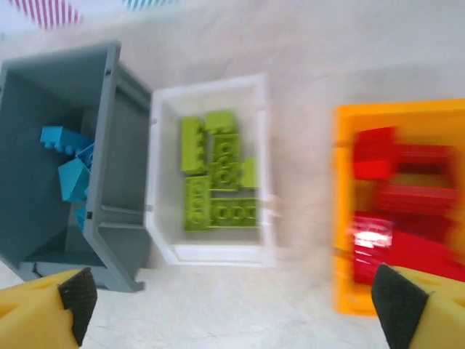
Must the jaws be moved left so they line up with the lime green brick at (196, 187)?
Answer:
yes
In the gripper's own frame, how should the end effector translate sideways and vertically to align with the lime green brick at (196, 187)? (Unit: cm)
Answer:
left 4.0, down 8.6
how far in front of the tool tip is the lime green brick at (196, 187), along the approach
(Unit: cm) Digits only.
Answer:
22.3
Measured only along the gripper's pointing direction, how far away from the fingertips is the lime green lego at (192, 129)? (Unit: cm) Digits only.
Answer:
24.9
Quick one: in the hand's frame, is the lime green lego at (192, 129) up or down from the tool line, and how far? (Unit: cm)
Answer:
down 2.4
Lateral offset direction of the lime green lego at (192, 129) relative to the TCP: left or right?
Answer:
left
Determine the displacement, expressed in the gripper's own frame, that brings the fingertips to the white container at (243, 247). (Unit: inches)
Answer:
right 0.4, down 4.4, forward 5.8
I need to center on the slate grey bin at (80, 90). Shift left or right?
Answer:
left
